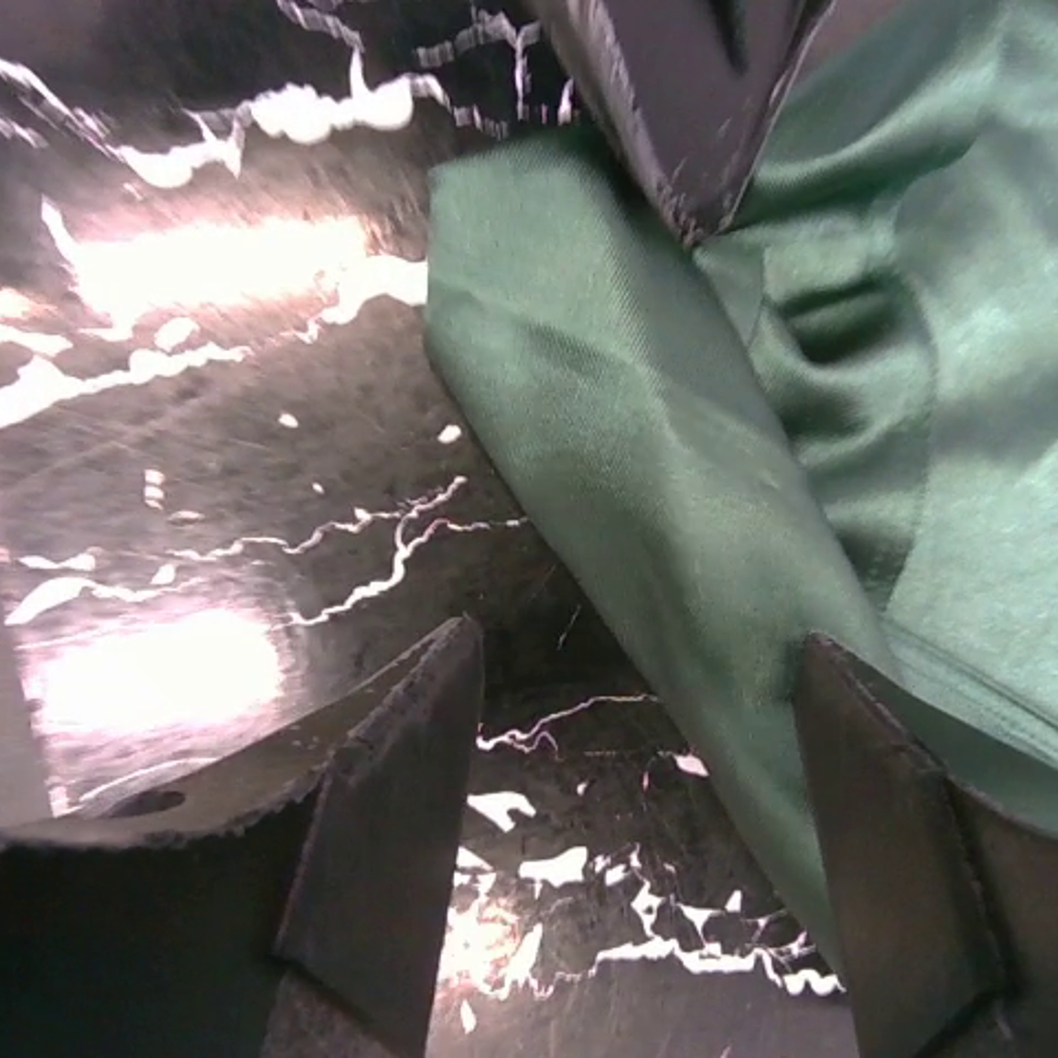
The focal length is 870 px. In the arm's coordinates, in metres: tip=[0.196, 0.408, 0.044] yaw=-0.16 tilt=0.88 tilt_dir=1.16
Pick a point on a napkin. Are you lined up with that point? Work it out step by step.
Napkin: at (962, 422)
Where the gripper would land, going straight down: (585, 627)
Gap right in the image ≈ 0.090 m
Gap up in the image ≈ 0.045 m
Image right, in the arm's axes = (cos(yaw), sin(yaw)) = (cos(-0.16), sin(-0.16)) = (0.987, -0.159)
Image up, in the arm's axes = (-sin(yaw), cos(yaw)) = (0.159, 0.987)
Move = gap right × image right + gap up × image up = 0.090 × (0.987, -0.159) + 0.045 × (0.159, 0.987) = (0.096, 0.030) m
Goal = tip + move = (0.196, 0.408) + (0.096, 0.030) = (0.292, 0.438) m
Distance to move = √(0.096² + 0.030²) = 0.101 m
Lined up (within 0.02 m)? 0.101 ≥ 0.02, so no
